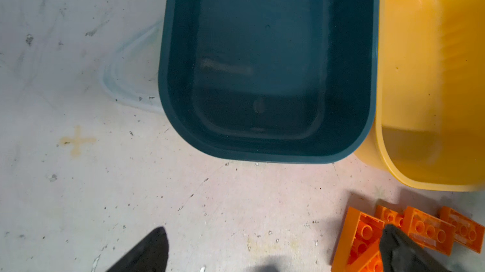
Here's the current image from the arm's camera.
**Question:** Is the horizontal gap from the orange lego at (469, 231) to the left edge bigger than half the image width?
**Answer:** yes

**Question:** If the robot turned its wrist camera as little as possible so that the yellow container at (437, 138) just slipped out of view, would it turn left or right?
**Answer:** left

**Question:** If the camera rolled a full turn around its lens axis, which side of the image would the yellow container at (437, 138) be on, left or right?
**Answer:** right

